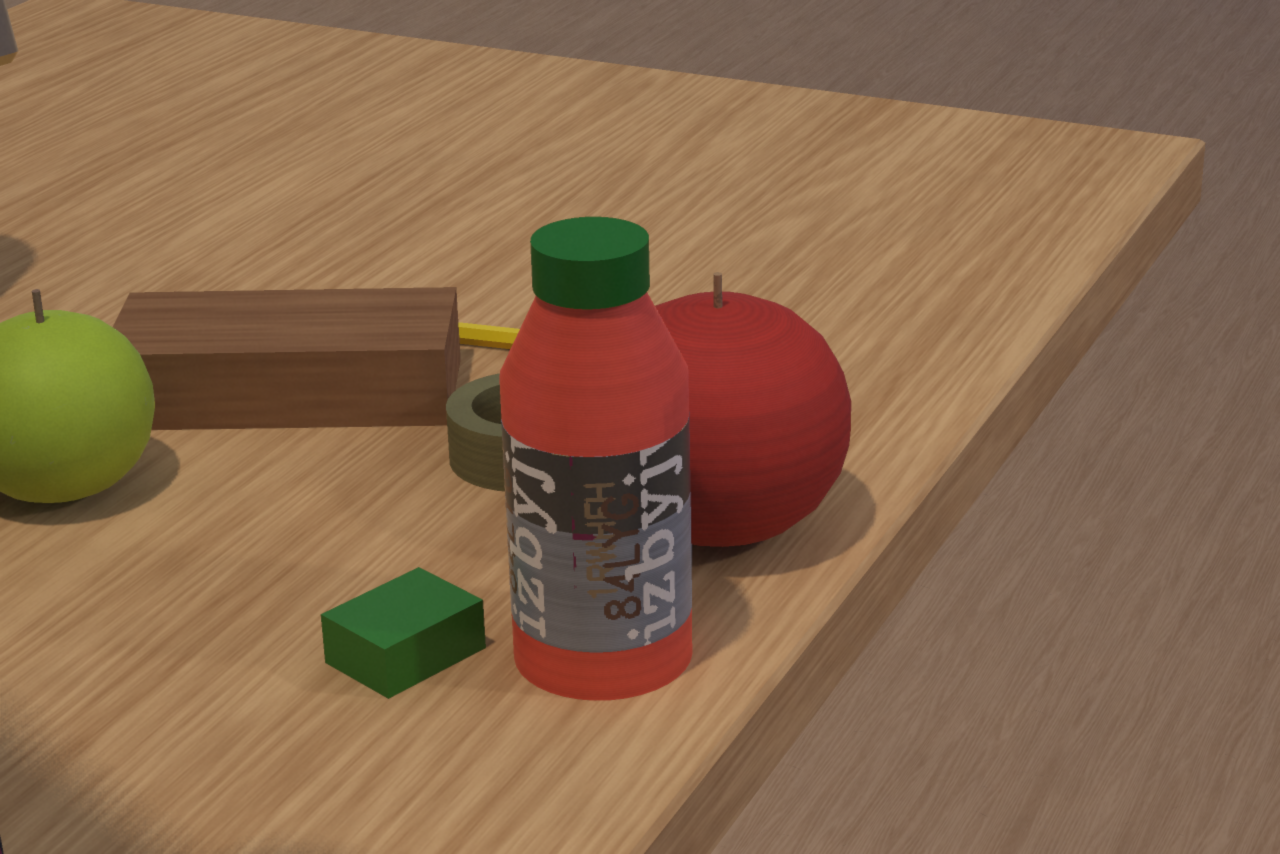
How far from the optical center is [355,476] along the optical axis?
2.504 ft

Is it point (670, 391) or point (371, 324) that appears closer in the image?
point (670, 391)

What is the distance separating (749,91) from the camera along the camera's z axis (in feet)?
3.589

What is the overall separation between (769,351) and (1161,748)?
1.568m

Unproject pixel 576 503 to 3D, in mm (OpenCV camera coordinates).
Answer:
(-16, 19, 618)

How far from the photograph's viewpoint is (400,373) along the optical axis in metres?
0.786

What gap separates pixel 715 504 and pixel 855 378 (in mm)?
151

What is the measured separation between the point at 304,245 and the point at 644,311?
0.353 meters

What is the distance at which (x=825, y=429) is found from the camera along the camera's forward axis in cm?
68.8

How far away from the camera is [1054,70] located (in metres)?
3.884

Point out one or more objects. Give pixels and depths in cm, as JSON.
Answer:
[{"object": "bottle", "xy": [597, 471], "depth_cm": 61.4}]

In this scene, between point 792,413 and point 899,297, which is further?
point 899,297

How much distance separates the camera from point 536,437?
61.5 cm

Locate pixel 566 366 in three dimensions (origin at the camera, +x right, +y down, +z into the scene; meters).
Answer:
(-0.018, -0.015, 0.607)

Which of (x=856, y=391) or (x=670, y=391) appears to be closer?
(x=670, y=391)

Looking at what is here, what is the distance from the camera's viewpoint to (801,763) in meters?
2.151

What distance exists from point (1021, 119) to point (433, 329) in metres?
0.360

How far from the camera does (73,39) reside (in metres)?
1.187
